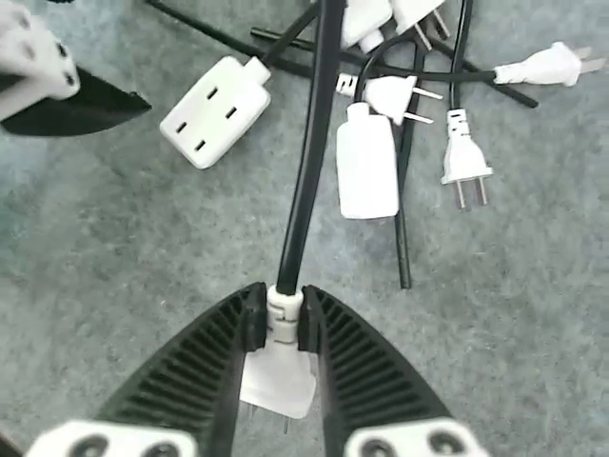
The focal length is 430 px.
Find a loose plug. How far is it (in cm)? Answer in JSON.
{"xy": [465, 165], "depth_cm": 23.1}
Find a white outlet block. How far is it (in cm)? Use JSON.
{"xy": [214, 113], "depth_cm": 20.6}
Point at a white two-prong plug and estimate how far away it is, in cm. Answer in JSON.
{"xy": [277, 374], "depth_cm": 13.2}
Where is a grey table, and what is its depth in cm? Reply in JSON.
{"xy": [115, 248], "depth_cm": 23.4}
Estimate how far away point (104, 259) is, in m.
0.234
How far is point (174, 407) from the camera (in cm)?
8.2
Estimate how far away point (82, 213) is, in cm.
23.1
